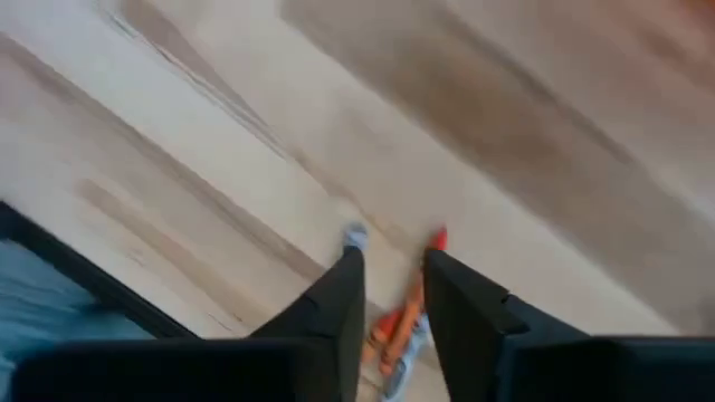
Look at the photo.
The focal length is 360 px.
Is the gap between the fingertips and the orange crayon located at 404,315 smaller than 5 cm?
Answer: No
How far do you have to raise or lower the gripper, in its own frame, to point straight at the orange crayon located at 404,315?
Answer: 6.9 cm down
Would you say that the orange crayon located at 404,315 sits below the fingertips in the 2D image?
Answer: Yes
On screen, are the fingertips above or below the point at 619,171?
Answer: Below
